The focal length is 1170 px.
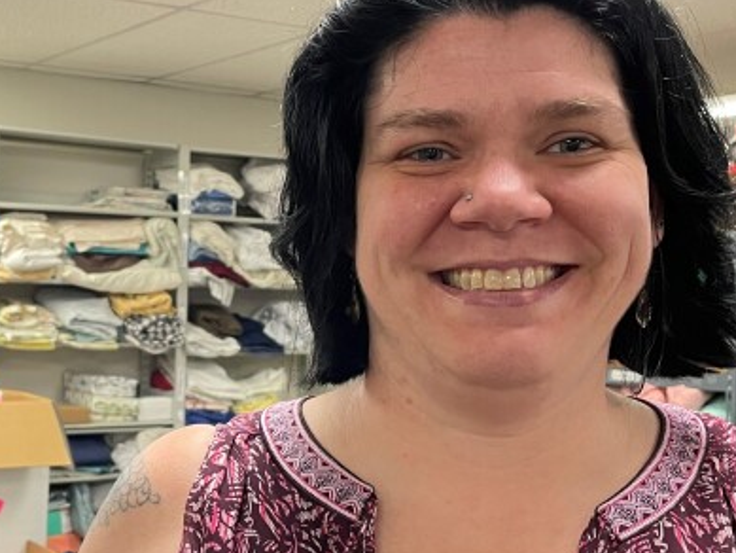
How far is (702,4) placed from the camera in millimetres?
4153

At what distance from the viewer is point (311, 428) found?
38.8 inches

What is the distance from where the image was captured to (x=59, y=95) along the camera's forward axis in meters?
5.11

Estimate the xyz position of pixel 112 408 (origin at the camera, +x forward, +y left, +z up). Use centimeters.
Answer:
(492, 110, -57)

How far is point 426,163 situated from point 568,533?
0.30 metres

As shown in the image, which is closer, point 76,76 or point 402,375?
point 402,375

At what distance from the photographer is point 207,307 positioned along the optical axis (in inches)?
220

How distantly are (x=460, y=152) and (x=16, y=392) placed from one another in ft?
12.4

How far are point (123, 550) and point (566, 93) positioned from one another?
0.50 meters

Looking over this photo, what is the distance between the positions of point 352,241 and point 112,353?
444 cm

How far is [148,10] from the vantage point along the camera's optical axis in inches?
158

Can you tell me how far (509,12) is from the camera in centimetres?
90

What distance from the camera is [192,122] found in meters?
5.59

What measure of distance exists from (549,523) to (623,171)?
27cm

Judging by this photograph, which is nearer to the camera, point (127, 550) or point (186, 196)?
point (127, 550)

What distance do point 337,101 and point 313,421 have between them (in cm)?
27

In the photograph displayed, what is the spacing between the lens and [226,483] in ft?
3.05

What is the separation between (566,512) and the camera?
930 mm

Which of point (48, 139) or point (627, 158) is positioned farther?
point (48, 139)

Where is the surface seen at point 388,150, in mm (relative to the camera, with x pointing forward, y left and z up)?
(893, -14, 94)

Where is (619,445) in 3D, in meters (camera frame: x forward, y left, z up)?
(0.97, -0.20, -0.14)
